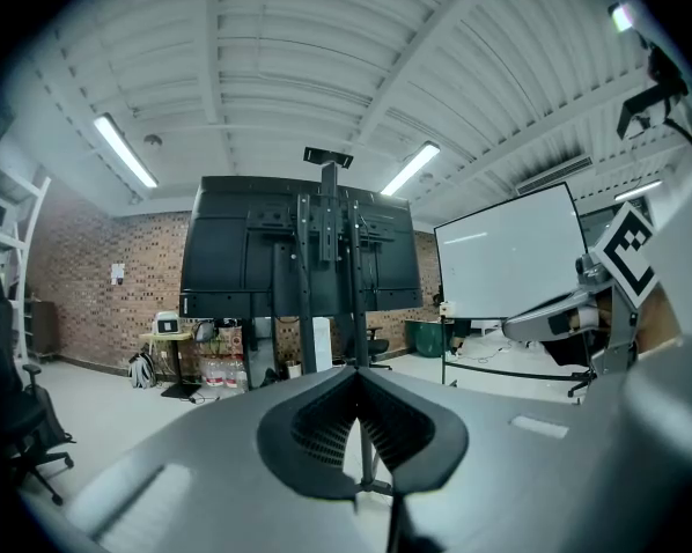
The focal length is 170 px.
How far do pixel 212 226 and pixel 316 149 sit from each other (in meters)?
0.612

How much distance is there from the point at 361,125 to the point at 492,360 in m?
3.463

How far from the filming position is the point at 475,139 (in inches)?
60.72

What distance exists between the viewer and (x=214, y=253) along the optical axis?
2.092 feet

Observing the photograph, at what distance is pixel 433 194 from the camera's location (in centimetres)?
275.9

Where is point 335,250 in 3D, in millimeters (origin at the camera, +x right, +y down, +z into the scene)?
(-45, -106, 707)

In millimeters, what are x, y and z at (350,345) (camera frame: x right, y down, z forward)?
(49, 896, 2172)

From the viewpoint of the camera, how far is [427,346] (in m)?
2.603

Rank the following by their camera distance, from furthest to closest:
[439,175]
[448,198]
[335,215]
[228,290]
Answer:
1. [448,198]
2. [439,175]
3. [335,215]
4. [228,290]

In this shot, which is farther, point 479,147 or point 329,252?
point 479,147

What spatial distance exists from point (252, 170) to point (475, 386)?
3.872 metres

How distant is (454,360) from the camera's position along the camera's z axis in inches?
87.83

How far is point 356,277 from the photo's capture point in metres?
0.675

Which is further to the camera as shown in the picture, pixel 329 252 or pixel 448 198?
pixel 448 198

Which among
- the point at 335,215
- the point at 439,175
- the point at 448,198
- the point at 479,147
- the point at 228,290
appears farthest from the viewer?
the point at 448,198

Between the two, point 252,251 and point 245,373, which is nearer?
point 252,251

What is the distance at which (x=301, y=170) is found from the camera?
2.244m

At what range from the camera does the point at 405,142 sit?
178.5cm

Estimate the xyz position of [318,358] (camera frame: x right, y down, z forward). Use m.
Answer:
(-0.346, 1.021, 2.052)

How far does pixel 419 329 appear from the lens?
105.38 inches

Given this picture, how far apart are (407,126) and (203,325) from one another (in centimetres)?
316.9

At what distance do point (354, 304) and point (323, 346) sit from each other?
5.434 ft

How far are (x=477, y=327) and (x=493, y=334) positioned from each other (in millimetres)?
416
